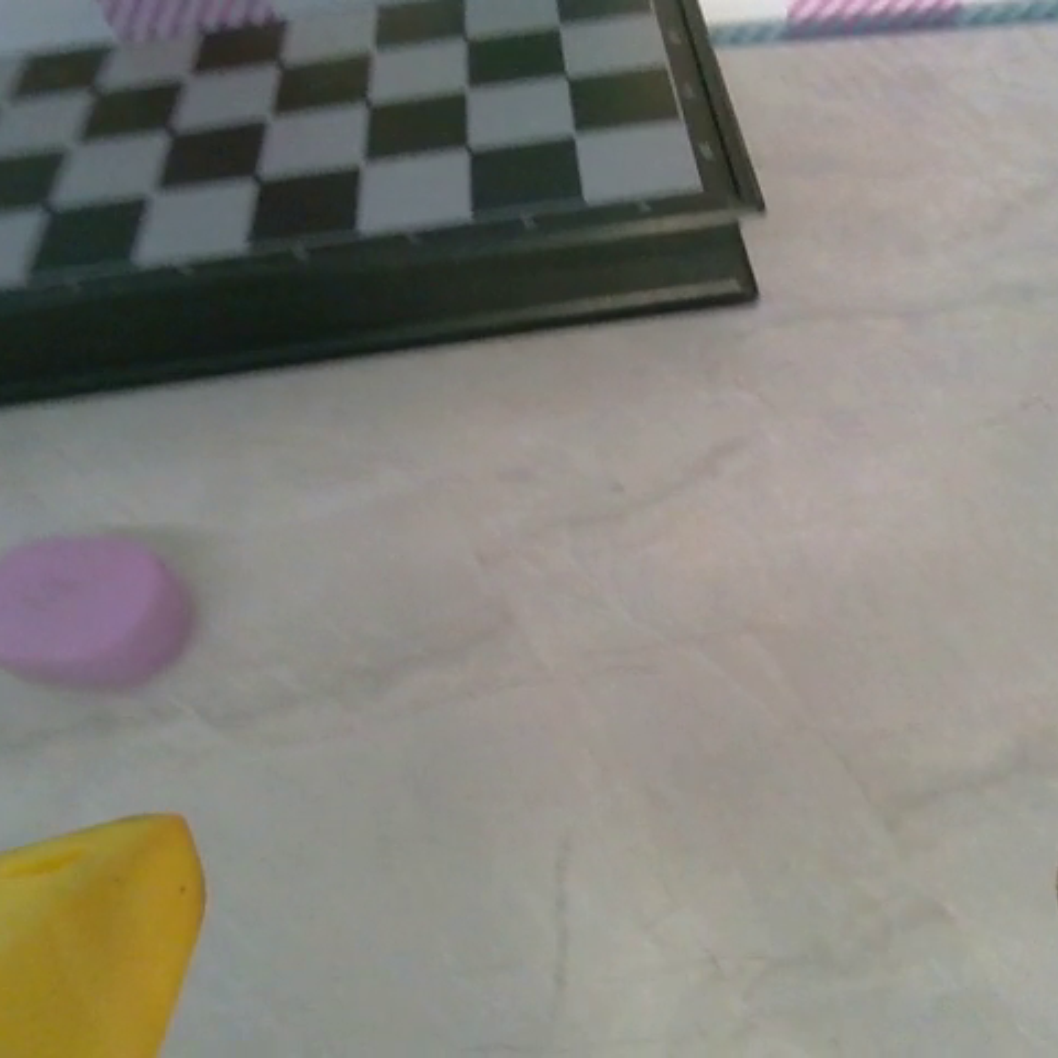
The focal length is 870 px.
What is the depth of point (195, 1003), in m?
0.208
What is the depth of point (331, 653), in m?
0.256
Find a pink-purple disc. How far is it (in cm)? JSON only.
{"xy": [78, 611], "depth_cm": 24.1}
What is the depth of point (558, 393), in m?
0.305
